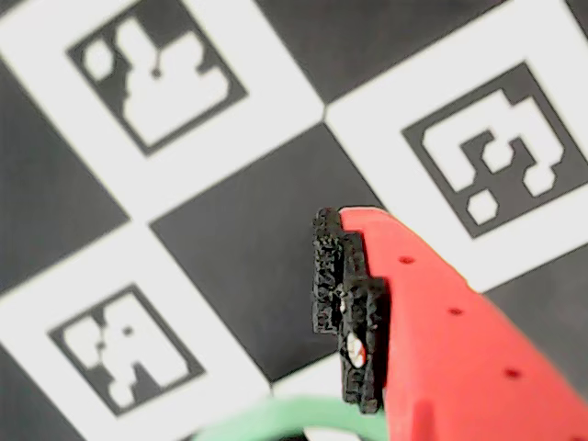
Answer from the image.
> What's the depth to the spot at pixel (381, 80), in cm?
16.5 centimetres
> Could you tell me how far apart the spot at pixel (443, 16) and the spot at pixel (381, 80) really are, in cm?
2.3 centimetres
> what depth is the spot at pixel (443, 16) at
Answer in cm.
15.8 centimetres
> How far back from the lens is the spot at pixel (313, 18), in cm?
16.4 centimetres
> I need the actual distance from the spot at pixel (255, 33) to the spot at pixel (552, 131), not the on-screen one. Answer in cm.
8.6 centimetres
